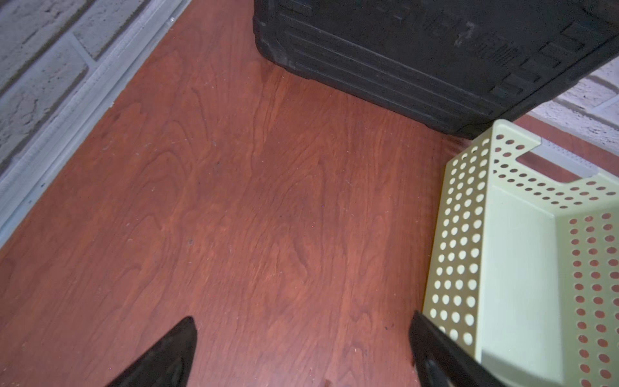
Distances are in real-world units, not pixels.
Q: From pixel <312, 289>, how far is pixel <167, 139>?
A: Best guess: 24.4 cm.
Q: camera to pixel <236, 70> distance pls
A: About 31.6 cm.
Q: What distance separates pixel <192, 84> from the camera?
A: The depth is 29.6 cm.
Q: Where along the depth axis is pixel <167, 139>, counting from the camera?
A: 26.7 cm or so.
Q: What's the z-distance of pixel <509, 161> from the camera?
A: Depth: 29.1 cm.
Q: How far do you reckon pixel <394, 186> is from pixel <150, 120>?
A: That's roughly 33.0 cm.
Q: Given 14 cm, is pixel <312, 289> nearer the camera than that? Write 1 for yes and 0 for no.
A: 0
